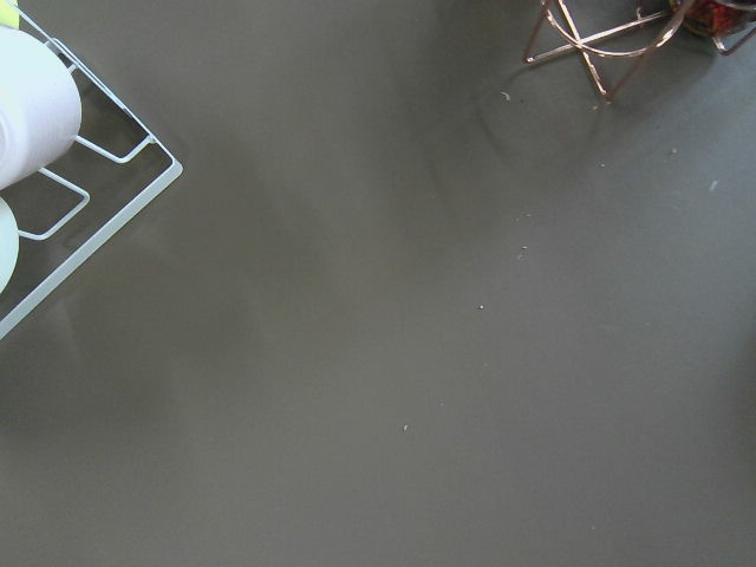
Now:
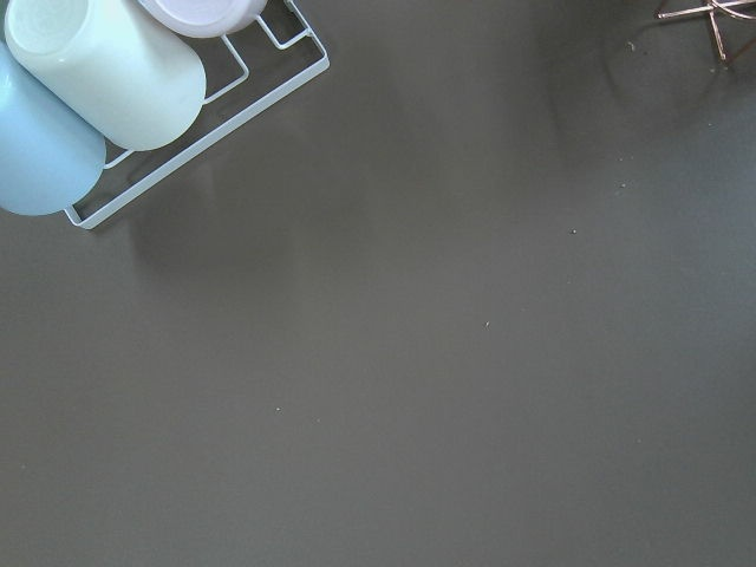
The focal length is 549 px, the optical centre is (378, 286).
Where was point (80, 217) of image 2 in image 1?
out of view
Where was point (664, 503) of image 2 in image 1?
[557, 548]
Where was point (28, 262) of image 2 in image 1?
out of view
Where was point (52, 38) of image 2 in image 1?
out of view
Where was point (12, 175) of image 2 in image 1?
out of view
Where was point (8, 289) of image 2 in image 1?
out of view
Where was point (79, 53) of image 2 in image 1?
out of view
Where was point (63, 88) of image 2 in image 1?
out of view
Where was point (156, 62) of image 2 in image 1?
out of view
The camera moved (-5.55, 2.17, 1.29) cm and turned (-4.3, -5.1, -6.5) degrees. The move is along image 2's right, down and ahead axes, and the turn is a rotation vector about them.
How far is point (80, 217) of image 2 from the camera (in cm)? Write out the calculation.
Same point in image 1: out of view, so can't triangulate
Estimated depth: about 42.1 cm
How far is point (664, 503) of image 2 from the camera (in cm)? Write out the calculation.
Same point in image 1: (557, 548)
Lens distortion: small
Corrected for the turn = (557, 548) rotated by (4.3, 5.1, 6.5) degrees = (577, 527)
Disparity in x = 577 - 664 = -87 px
Pixels from centre = 577 - 378 = 199 px
Depth = (focal length * move right - pixels from centre * move ahead) / disparity = (549 * (-5.55) - 199 * 1.29) / (-87) = (-3046.95 - 256.71) / (-87) = -3303.66 / (-87) = 38.0 cm
